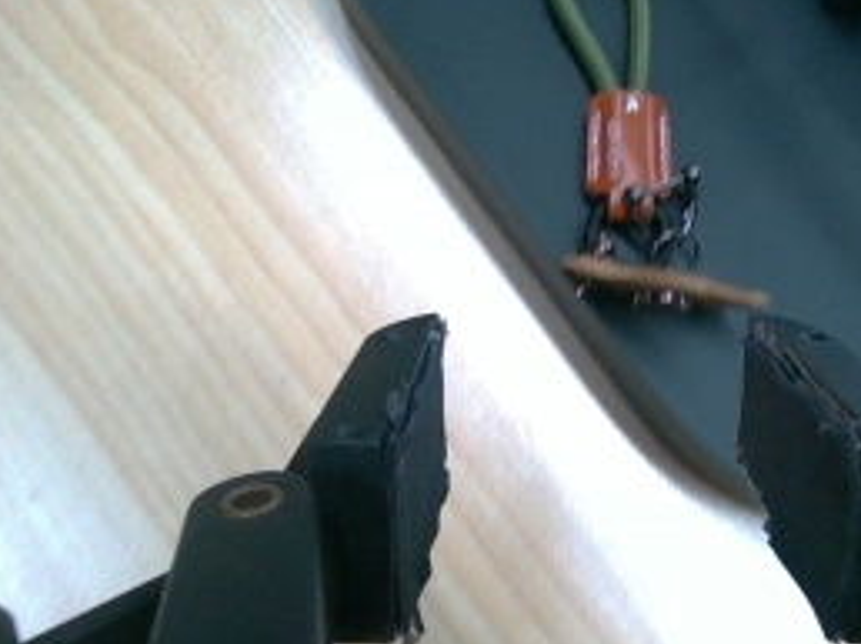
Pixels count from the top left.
Tell me how wide the orange tag is.
0.024 m
Give me the longest visible dimension of the orange tag.
A) 0.021 m
B) 0.005 m
C) 0.010 m
D) 0.041 m
D
How far is it from the keychain at pixel (645, 195) over to the orange tag at pixel (629, 121)?
A) 0.011 m
B) 0.025 m
B
